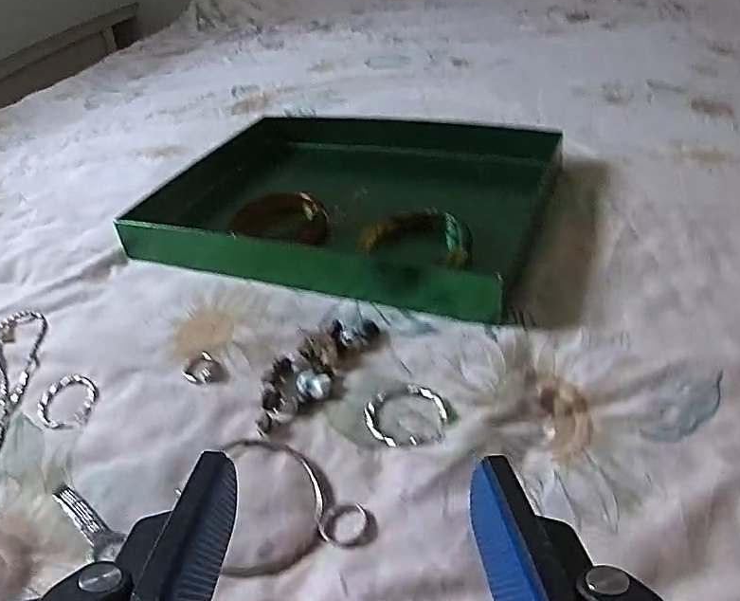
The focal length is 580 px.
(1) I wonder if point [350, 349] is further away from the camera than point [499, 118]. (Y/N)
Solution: N.
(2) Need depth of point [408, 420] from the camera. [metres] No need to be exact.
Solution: 0.28 metres.
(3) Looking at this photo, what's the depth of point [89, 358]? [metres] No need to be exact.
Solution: 0.34 metres.
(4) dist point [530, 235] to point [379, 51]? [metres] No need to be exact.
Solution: 0.65 metres.
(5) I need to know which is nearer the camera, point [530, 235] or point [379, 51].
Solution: Point [530, 235].
